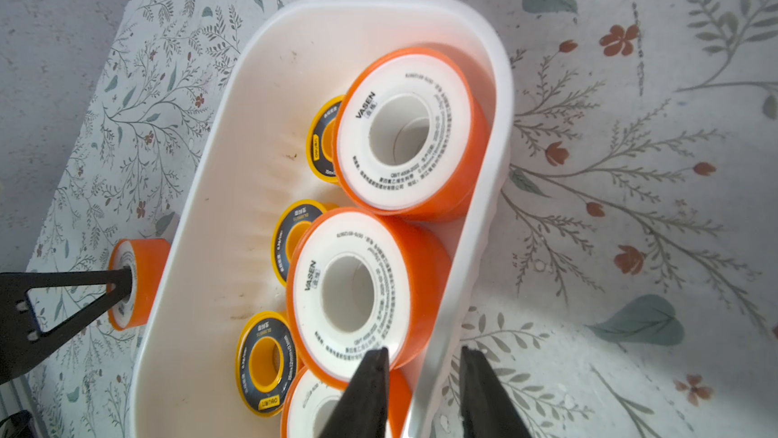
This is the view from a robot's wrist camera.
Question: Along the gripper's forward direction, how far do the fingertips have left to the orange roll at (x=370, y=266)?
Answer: 0.043 m

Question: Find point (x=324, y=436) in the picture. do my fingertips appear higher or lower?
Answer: higher

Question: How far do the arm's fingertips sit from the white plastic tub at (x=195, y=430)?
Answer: 0.171 m

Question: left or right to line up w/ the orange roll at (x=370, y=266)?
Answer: left

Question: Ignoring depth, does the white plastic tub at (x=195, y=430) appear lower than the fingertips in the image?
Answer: yes

